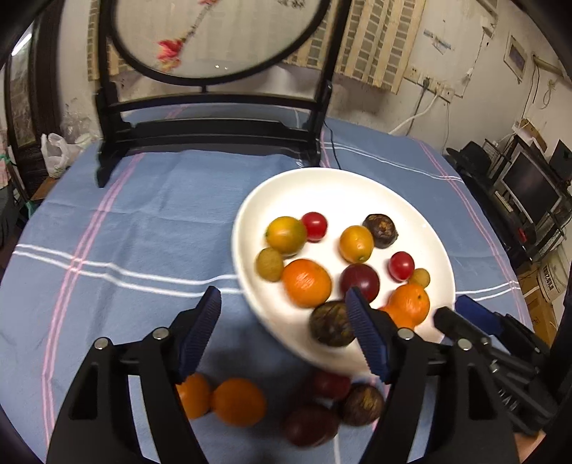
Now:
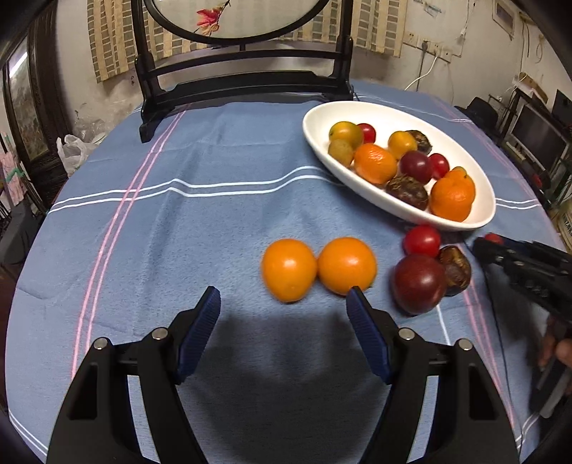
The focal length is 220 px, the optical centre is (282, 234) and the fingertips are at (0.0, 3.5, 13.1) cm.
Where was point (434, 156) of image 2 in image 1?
[397, 257]
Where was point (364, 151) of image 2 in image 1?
[291, 275]
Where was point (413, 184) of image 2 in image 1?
[341, 318]
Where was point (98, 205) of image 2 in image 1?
[50, 267]
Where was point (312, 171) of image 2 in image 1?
[235, 282]
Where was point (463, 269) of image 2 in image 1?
[371, 411]
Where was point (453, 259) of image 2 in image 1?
[362, 402]
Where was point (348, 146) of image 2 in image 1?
[278, 260]
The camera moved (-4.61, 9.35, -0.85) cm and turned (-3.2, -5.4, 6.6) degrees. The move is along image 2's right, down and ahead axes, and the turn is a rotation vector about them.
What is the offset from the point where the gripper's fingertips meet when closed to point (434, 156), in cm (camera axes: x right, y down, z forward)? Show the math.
Same point in image 1: (397, 257)
Lens distortion: too large to triangulate
Depth ≈ 20.3 cm
Right of the camera ≈ 18.0 cm
Down from the camera ≈ -9.3 cm
From the fingertips = (right, down, depth) − fingertips = (18.0, -9.3, 20.3) − (0.0, 3.5, 13.1) = (18.0, -12.8, 7.2) cm
Would closing now pinch that exact spot? no
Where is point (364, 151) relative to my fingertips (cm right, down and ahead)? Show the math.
Same point in image 1: (291, 275)
Lens distortion: too large to triangulate
Depth ≈ 17.8 cm
Right of the camera ≈ 7.3 cm
Down from the camera ≈ -7.5 cm
From the fingertips = (right, down, depth) − fingertips = (7.3, -7.5, 17.8) − (0.0, 3.5, 13.1) = (7.3, -11.0, 4.7) cm
Would closing now pinch that exact spot? no
